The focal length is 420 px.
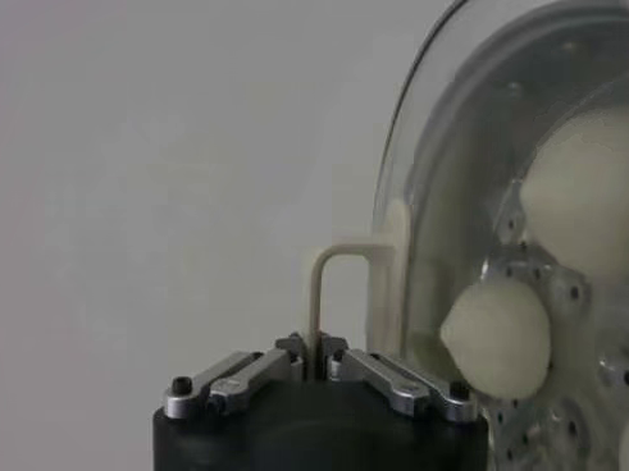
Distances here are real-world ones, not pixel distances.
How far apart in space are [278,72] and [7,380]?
0.491m

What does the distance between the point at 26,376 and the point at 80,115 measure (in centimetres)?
32.1

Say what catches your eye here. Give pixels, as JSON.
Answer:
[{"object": "lid", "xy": [433, 192]}]

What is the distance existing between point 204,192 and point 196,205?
0.056ft

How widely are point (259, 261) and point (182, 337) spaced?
0.432 ft

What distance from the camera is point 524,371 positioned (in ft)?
0.773

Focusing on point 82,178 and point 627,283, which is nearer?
point 627,283

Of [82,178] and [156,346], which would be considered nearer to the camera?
[82,178]

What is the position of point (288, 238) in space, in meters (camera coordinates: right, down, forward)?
(-0.031, 0.004, 0.493)

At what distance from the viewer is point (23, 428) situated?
499 millimetres

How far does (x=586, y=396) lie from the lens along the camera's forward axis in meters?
0.223

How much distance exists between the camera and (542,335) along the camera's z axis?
0.239 metres

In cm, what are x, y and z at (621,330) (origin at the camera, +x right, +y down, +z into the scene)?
(14.5, 4.5, 20.5)

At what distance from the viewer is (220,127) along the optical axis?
467 millimetres

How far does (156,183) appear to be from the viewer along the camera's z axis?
465 millimetres

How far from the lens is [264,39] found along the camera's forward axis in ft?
1.515

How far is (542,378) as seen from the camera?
24.2cm

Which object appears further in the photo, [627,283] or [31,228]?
[31,228]
